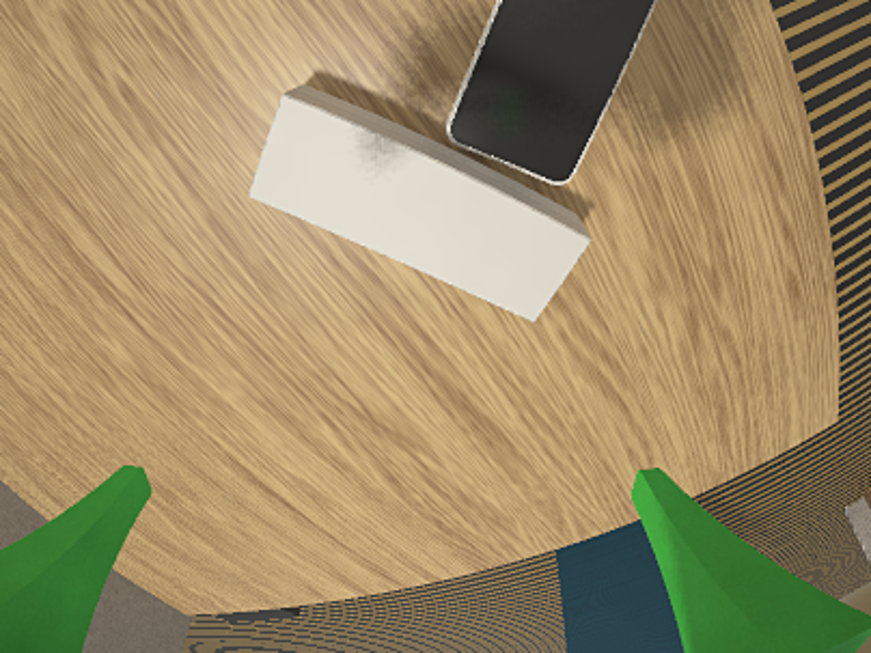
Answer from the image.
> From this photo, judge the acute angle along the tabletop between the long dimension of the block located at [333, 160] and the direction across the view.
26 degrees
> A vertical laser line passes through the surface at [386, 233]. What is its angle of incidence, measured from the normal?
0 degrees
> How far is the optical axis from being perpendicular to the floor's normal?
55 degrees
